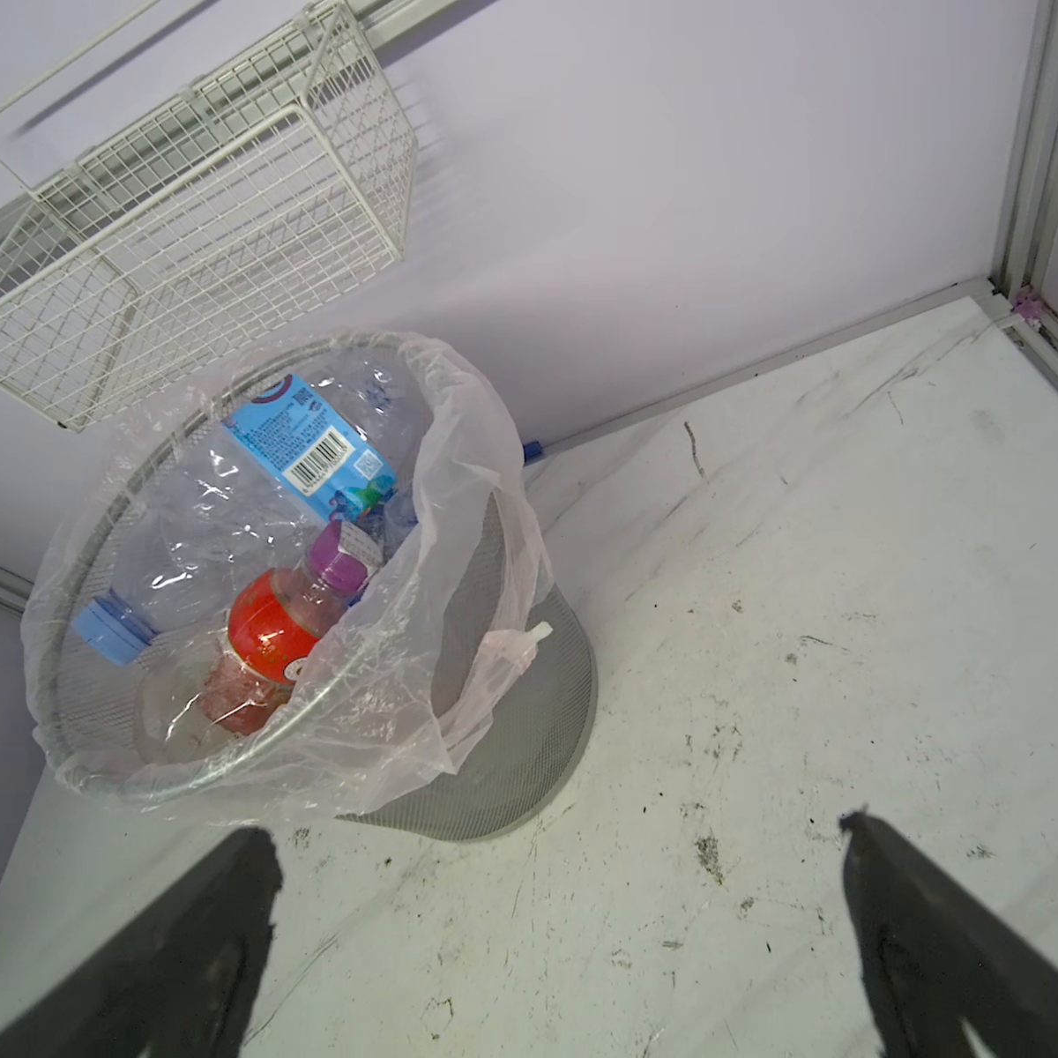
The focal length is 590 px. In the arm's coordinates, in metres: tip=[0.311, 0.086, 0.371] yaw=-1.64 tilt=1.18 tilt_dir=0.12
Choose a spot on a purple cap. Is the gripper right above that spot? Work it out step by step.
Purple cap: pixel (334, 560)
Where the gripper would land: (793, 967)
Gap right in the image ≈ -0.147 m
Gap up in the image ≈ 0.142 m
Image right, in the arm's axes = (cos(yaw), sin(yaw)) = (cos(-1.64), sin(-1.64)) = (-0.069, -0.998)
Image up, in the arm's axes = (-sin(yaw), cos(yaw)) = (0.998, -0.069)
Move = gap right * image right + gap up * image up = -0.147 * (-0.069, -0.998) + 0.142 * (0.998, -0.069) = (0.152, 0.137) m
Target = tip + move = (0.311, 0.086) + (0.152, 0.137) = (0.463, 0.223) m
Distance to move = sqrt(0.152^2 + 0.137^2) = 0.205 m
Lined up (within 0.02 m)? 0.205 >= 0.02, so no
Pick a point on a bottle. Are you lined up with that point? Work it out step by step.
Bottle: pixel (211, 696)
Where the gripper would land: (793, 967)
Gap right in the image ≈ -0.283 m
Gap up in the image ≈ 0.124 m
Image right, in the arm's axes = (cos(yaw), sin(yaw)) = (cos(-1.64), sin(-1.64)) = (-0.069, -0.998)
Image up, in the arm's axes = (-sin(yaw), cos(yaw)) = (0.998, -0.069)
Move = gap right * image right + gap up * image up = -0.283 * (-0.069, -0.998) + 0.124 * (0.998, -0.069) = (0.143, 0.274) m
Target = tip + move = (0.311, 0.086) + (0.143, 0.274) = (0.454, 0.360) m
Distance to move = sqrt(0.143^2 + 0.274^2) = 0.309 m
Lined up (within 0.02 m)? 0.309 >= 0.02, so no
